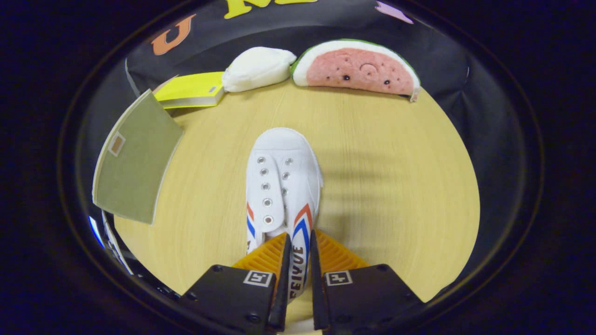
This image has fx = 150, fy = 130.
Input: Could you figure out which of the white sneaker at 282,186 and the spot at 362,72 is farther away?
Output: The spot at 362,72 is further.
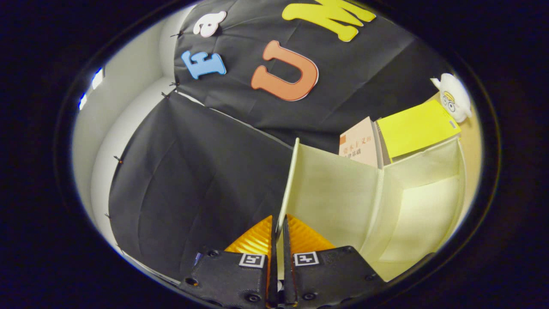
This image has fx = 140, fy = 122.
Input: Could you figure out which of the spot at 314,87 and the spot at 278,186 is farther away?
Output: The spot at 278,186 is further.
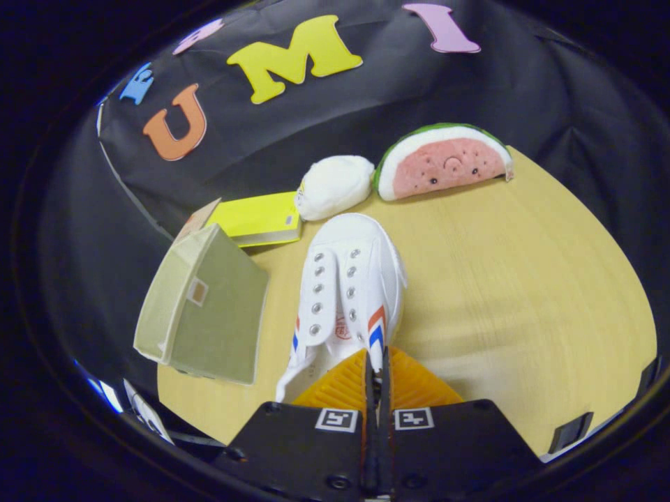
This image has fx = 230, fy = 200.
Input: Could you figure out which of the tabletop at 525,299 and the white soft ball at 333,186 is farther away?
Output: The white soft ball is further.
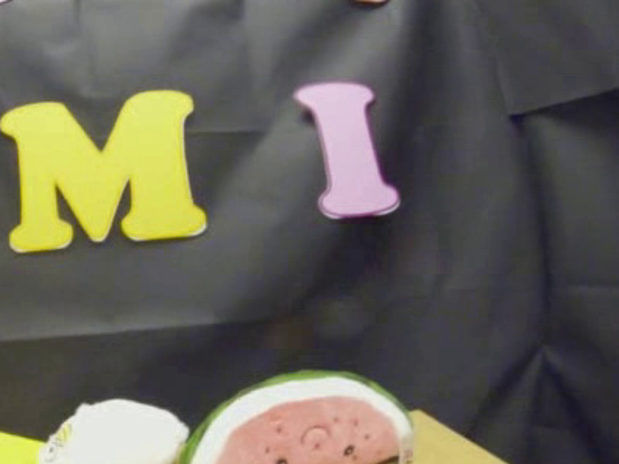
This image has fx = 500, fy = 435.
Input: Could you figure out which of the spot at 159,228 and the spot at 451,447 is farther away?
Output: The spot at 159,228 is further.
